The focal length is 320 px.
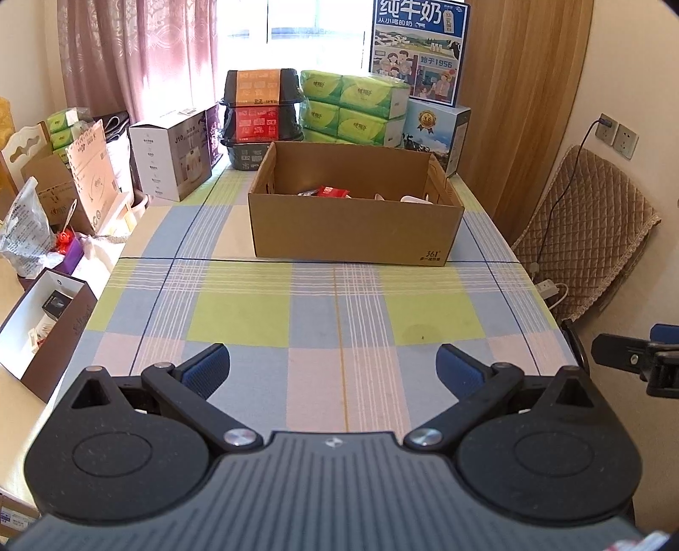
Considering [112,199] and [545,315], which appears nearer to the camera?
[545,315]

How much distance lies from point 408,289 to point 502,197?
2.522 ft

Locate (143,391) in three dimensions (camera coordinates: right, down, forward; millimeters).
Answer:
(-58, 38, 79)

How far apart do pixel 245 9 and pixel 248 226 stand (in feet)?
4.641

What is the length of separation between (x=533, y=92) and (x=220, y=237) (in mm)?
997

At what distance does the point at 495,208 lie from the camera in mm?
1049

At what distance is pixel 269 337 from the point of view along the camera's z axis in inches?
16.64

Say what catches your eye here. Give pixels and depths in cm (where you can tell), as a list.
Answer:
- red packet [333,191]
- checked tablecloth [296,321]: 44.7 cm
- white appliance box [169,152]: 56.5 cm
- open cardboard box [354,231]: 49.3 cm

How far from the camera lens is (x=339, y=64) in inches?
60.92

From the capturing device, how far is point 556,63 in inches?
25.57

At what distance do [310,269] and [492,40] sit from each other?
81.0 centimetres

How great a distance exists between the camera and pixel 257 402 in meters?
0.350

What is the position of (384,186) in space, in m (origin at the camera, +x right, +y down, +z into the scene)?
(0.113, -0.181, 0.668)

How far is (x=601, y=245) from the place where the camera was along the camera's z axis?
2.213 feet

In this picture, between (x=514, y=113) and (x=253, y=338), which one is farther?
(x=514, y=113)

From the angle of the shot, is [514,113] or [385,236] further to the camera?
[514,113]

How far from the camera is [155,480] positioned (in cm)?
4.2

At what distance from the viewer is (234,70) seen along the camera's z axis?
0.600 metres
